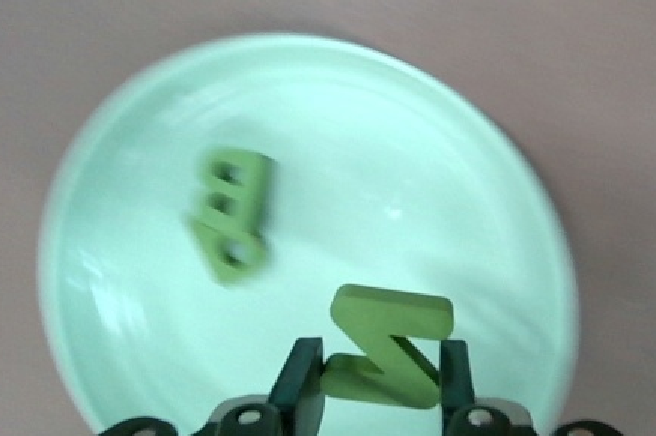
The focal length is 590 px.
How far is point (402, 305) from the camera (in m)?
0.145
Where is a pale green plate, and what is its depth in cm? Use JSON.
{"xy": [402, 193], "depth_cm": 22.4}
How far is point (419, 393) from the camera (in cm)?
15.2
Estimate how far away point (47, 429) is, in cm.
26.7
